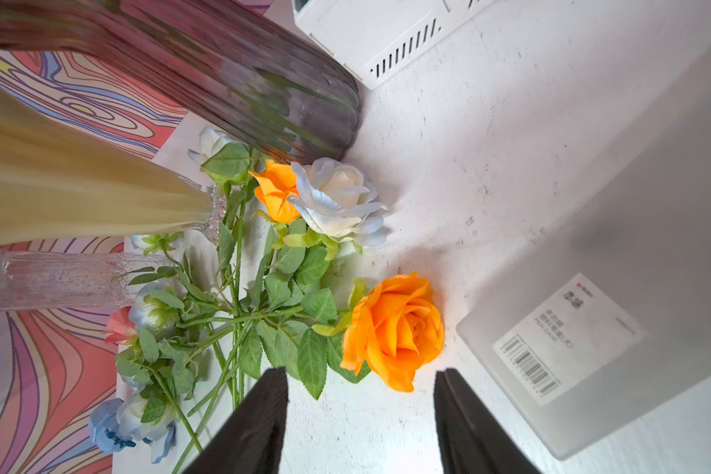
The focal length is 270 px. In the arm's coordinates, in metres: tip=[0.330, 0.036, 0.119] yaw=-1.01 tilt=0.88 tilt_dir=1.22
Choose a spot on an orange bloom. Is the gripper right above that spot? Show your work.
Orange bloom: at (393, 335)
Spot straight below the gripper: (466, 337)
Gap right in the image ≈ -0.029 m
Gap up in the image ≈ 0.005 m
Image right, in the arm's axes = (cos(yaw), sin(yaw)) = (cos(-1.01), sin(-1.01)) = (0.532, -0.847)
Image up, in the arm's axes = (-sin(yaw), cos(yaw)) = (0.847, 0.532)
Move = gap right * image right + gap up * image up = -0.029 * (0.532, -0.847) + 0.005 * (0.847, 0.532) = (-0.011, 0.027) m
Target = tip + move = (0.330, 0.036) + (-0.011, 0.027) = (0.319, 0.063) m
Length of the move = sqrt((-0.011)^2 + 0.027^2) = 0.029 m
Lined up (within 0.02 m)? 0.029 >= 0.02, so no
